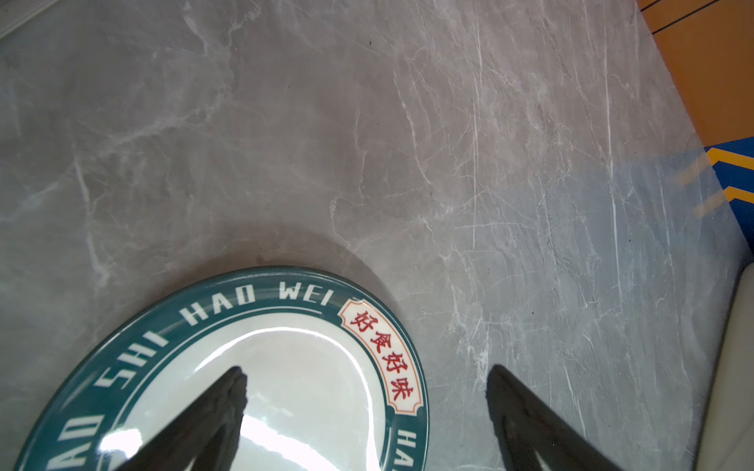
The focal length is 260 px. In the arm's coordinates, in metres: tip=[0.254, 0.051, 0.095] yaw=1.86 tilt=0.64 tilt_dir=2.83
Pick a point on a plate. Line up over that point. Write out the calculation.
Plate: at (320, 347)
Going straight down, the gripper lands at: (317, 325)
Gap right in the image ≈ 0.002 m
Gap up in the image ≈ -0.014 m
Image right, in the arm's axes = (cos(yaw), sin(yaw)) = (cos(1.86), sin(1.86)) = (-0.285, 0.958)
Image up, in the arm's axes = (-sin(yaw), cos(yaw)) = (-0.958, -0.285)
Move = gap right × image right + gap up × image up = 0.002 × (-0.285, 0.958) + (-0.014) × (-0.958, -0.285) = (0.013, 0.006) m
Target = tip + move = (0.254, 0.051) + (0.013, 0.006) = (0.267, 0.057) m
Distance to move = √(0.013² + 0.006²) = 0.014 m
Lined up before moving (within 0.02 m)? 0.014 < 0.02, so yes
